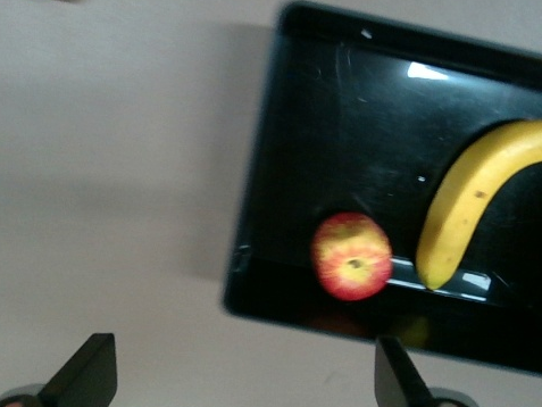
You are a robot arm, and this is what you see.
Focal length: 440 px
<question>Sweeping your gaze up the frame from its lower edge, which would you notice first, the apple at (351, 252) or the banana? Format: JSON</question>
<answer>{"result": "the apple"}</answer>
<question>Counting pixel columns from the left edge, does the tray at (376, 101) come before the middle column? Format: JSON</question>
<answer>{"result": "no"}</answer>
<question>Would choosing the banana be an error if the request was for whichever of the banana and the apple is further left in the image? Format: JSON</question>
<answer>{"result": "yes"}</answer>
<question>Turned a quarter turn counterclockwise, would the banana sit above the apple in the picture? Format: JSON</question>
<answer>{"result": "yes"}</answer>
